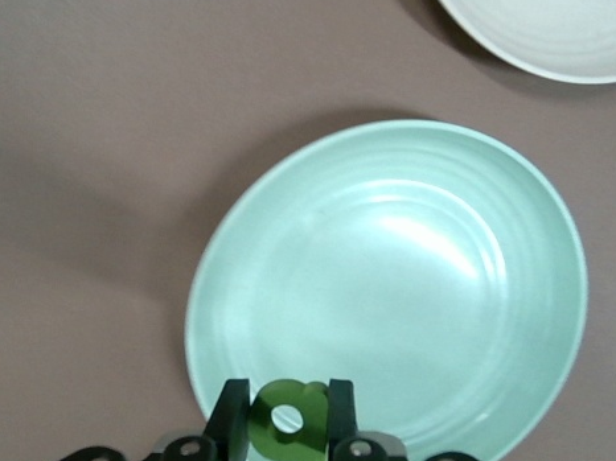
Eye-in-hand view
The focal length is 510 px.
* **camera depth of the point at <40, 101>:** 8.6 inches.
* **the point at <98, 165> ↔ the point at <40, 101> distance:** 1.4 inches.
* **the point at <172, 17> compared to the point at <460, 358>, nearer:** The point at <172, 17>.
